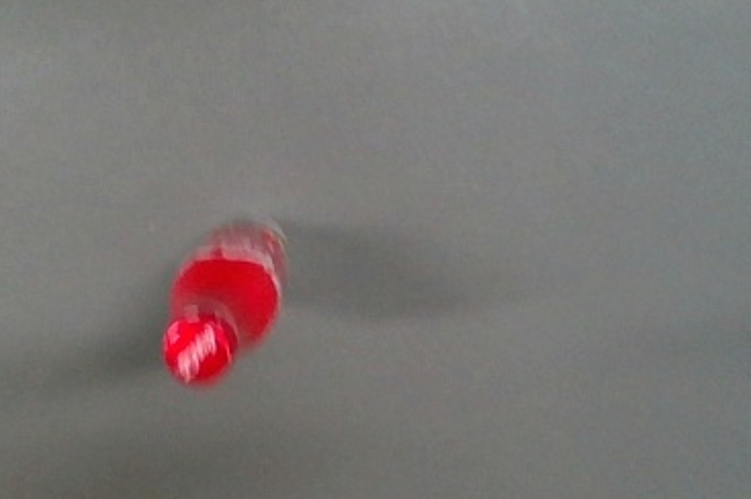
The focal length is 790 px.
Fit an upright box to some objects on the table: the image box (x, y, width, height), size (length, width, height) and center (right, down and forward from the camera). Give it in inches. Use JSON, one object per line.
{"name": "red bottle", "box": [164, 221, 122, 163], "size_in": [1.8, 1.7, 6.9], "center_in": [-2.6, 0.5, 14.8]}

